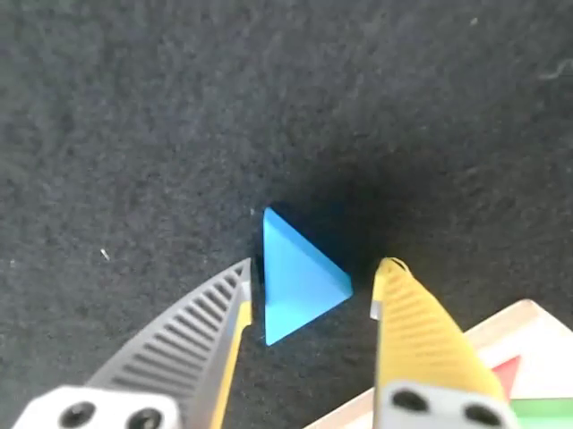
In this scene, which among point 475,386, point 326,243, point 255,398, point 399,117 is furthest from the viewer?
point 255,398

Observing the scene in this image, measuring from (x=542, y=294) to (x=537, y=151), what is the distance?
4.8 cm

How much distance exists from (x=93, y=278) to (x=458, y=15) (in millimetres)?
133

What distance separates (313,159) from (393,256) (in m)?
0.041

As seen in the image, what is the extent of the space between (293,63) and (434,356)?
7.4 centimetres

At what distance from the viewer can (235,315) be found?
0.108 m

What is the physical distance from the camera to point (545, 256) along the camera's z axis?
114 millimetres

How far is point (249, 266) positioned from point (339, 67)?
6.2 centimetres

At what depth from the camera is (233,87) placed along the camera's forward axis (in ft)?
0.334

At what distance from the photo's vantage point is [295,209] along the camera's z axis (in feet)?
0.393

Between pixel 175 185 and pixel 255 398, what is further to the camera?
pixel 255 398

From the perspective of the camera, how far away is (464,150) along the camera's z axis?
0.104 meters

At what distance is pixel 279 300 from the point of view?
0.127 metres

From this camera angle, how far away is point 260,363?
0.156 m

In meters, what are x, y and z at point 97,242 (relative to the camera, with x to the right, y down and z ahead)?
(-0.058, 0.011, 0.133)

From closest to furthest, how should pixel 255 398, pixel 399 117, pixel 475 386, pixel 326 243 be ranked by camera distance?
pixel 475 386 → pixel 399 117 → pixel 326 243 → pixel 255 398

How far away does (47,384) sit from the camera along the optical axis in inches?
7.06

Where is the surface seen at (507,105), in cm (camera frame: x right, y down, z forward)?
(5.5, -2.5, 9.7)

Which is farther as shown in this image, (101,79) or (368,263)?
(368,263)

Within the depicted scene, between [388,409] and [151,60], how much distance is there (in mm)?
92

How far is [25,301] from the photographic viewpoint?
15.0 centimetres

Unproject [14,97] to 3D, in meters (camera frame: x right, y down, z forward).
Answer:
(-0.069, -0.030, 0.108)
